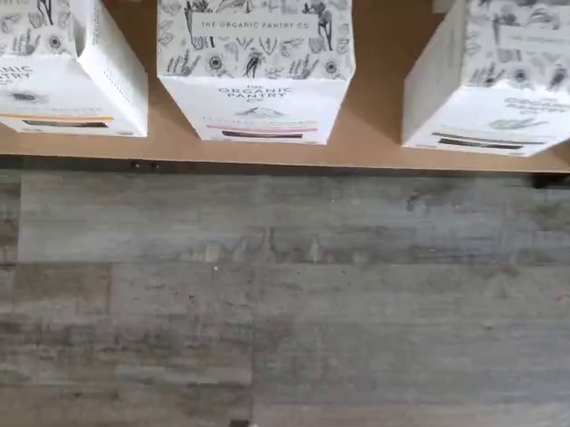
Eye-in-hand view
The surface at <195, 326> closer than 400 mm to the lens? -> Nope.
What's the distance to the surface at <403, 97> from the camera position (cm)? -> Approx. 51.3 cm.
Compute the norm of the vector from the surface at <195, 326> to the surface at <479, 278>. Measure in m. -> Approx. 0.304 m.
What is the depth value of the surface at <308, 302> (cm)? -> Approx. 56.5 cm.
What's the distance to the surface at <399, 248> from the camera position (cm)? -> Approx. 57.5 cm.
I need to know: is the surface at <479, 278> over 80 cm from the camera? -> Nope.
